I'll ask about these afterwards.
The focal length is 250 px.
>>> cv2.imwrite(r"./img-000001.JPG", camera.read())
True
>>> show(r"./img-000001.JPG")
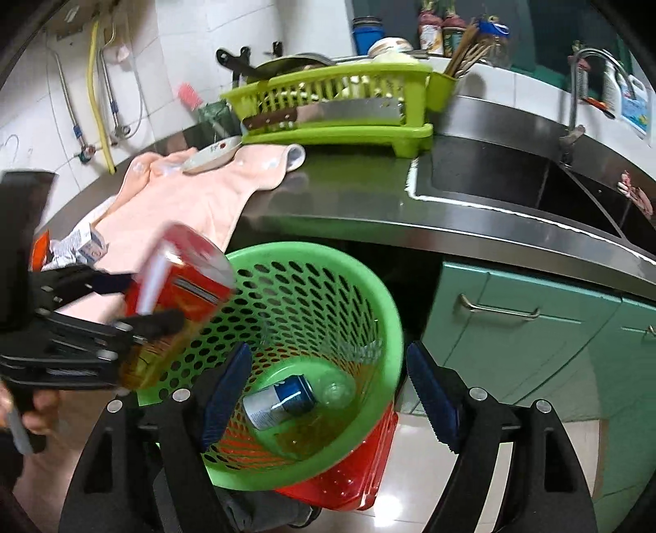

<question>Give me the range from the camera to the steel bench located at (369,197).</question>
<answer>311 mm</answer>
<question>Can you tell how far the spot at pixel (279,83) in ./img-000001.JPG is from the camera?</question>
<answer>350 mm</answer>
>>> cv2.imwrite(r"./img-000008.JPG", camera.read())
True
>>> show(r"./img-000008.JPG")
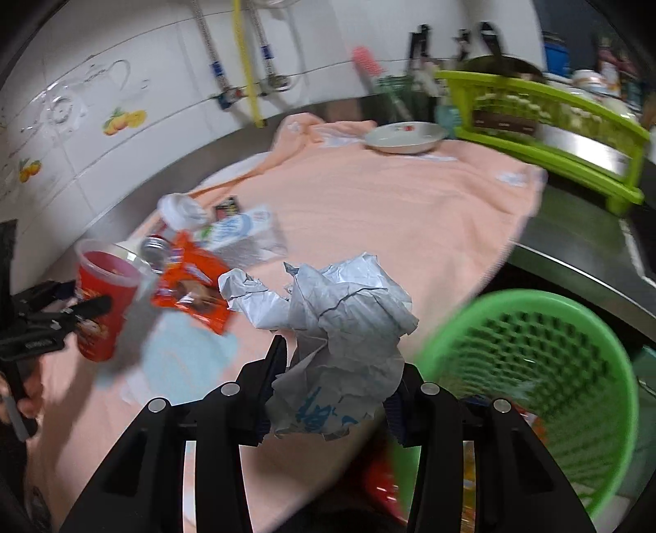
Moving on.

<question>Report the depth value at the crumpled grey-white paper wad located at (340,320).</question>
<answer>89 mm</answer>
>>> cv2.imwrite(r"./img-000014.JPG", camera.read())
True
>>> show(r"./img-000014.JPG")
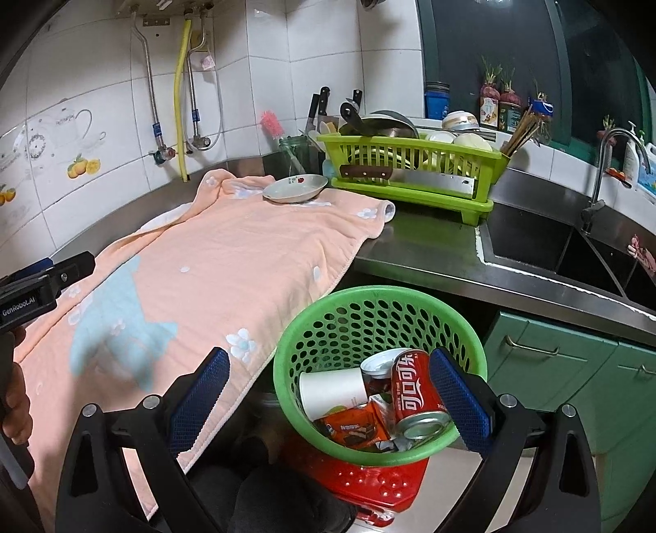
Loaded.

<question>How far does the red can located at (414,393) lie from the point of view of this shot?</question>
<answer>264 mm</answer>
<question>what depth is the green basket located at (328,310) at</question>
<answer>381 mm</answer>
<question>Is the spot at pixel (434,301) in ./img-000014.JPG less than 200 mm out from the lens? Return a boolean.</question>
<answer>false</answer>
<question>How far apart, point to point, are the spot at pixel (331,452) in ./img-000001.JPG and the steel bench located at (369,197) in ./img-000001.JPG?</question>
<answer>284 mm</answer>
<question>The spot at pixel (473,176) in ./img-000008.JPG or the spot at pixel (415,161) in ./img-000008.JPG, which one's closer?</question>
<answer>the spot at pixel (473,176) in ./img-000008.JPG</answer>
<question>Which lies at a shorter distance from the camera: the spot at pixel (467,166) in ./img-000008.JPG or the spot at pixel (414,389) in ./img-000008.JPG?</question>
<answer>the spot at pixel (414,389) in ./img-000008.JPG</answer>
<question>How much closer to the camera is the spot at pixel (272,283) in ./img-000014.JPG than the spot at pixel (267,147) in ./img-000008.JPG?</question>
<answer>208 mm</answer>
